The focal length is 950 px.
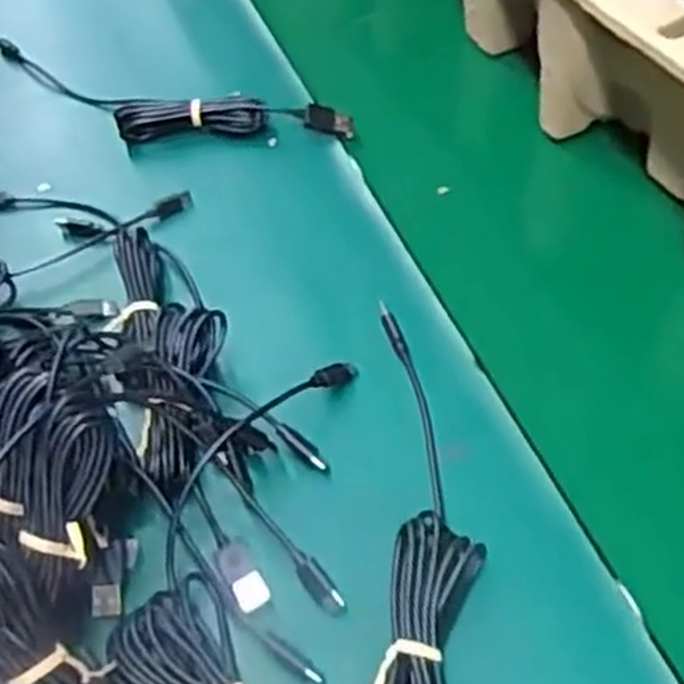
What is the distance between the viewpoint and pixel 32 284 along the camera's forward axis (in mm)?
503

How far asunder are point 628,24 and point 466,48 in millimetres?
245

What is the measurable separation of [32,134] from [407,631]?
0.40 metres

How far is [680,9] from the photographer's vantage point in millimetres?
424

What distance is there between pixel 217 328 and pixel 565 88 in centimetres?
23.9

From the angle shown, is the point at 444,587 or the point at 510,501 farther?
the point at 510,501

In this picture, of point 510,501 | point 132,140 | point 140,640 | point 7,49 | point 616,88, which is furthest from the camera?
point 7,49

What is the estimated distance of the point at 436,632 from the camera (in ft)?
1.19

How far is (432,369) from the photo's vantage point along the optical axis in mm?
452

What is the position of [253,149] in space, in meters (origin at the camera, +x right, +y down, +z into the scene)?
(-0.053, -0.114, 0.558)

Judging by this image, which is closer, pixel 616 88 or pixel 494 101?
pixel 616 88

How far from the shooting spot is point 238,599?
38.1 cm

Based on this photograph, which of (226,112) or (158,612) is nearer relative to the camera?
(158,612)

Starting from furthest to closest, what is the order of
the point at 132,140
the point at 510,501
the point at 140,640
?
the point at 132,140, the point at 510,501, the point at 140,640

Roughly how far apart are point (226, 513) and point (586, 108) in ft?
0.98

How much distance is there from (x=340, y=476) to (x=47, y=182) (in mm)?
255

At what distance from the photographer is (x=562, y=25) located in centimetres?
49.2

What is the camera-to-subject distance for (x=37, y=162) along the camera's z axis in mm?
562

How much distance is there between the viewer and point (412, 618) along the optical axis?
0.37 m

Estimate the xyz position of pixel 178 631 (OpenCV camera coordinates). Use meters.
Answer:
(-0.063, 0.111, 0.370)

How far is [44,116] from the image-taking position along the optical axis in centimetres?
60.0

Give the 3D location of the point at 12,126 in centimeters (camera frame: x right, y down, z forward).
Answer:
(-21.2, -13.8, 59.5)

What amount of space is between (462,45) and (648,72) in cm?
21.2
